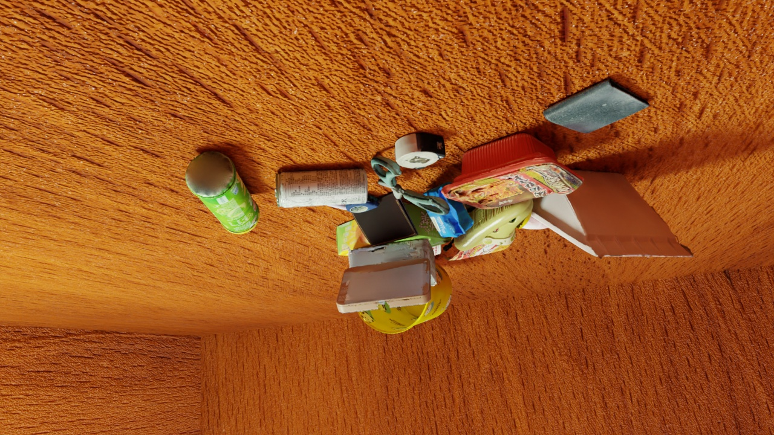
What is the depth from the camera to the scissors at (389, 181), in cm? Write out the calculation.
Edge pixels: (373, 157), (446, 214)
Real size across the view ≈ 15.2 cm
Size in pixels = √((446 - 373)² + (214 - 157)²) = 93 px
Focal length ≈ 550 px
Depth = focal length × real size / size in pixels = 550 × 15.2 / 93 = 89.9 cm
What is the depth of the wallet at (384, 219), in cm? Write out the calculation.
Edge pixels: (363, 234), (406, 212)
Real size across the view ≈ 9.5 cm
Size in pixels = √((406 - 363)² + (234 - 212)²) = 48 px
Depth = focal length × real size / size in pixels = 550 × 9.5 / 48 = 108.9 cm
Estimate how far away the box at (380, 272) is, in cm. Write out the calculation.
Edge pixels: (339, 286), (437, 275)
Real size across the view ≈ 20.0 cm
Size in pixels = √((437 - 339)² + (286 - 275)²) = 99 px
Depth = focal length × real size / size in pixels = 550 × 20.0 / 99 = 111.1 cm
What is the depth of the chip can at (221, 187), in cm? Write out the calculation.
Edge pixels: (194, 158), (255, 225)
Real size across the view ≈ 14.5 cm
Size in pixels = √((255 - 194)² + (225 - 158)²) = 91 px
Depth = focal length × real size / size in pixels = 550 × 14.5 / 91 = 87.6 cm
